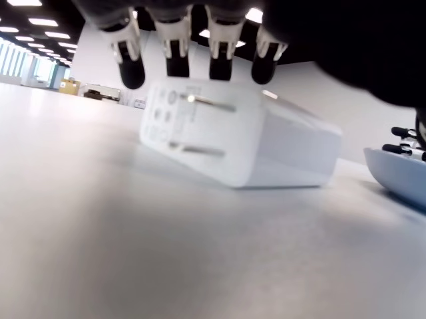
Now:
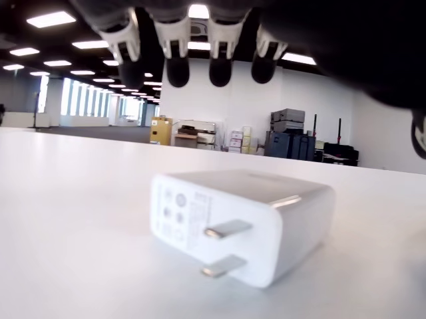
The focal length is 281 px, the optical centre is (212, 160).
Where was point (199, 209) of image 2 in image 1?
[189, 104]
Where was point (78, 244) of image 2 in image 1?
[55, 140]
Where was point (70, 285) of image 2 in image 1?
[67, 165]
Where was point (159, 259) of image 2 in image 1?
[142, 154]
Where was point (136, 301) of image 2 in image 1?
[145, 177]
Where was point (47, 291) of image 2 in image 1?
[44, 170]
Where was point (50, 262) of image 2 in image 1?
[34, 150]
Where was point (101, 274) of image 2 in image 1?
[95, 159]
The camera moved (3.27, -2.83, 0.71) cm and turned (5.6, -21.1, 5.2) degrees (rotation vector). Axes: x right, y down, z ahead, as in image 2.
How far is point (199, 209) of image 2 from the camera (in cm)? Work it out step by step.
In image 1: (189, 104)
Lens distortion: small
Without the rotation = (189, 104) rotated by (-5.6, 21.1, -5.2) degrees = (290, 128)
Disparity in x = 290 - 199 = 91 px
Pixels from centre = 290 - 212 = 78 px
Depth = (focal length * move right - pixels from centre * move ahead) / disparity = (281 * 3.27 - 78 * 0.71) / 91 = (918.87 - 55.38) / 91 = 863.49 / 91 = 9.5 cm
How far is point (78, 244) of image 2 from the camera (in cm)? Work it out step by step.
In image 1: (55, 140)
Lens distortion: too large to triangulate
Depth ≈ 10.0 cm
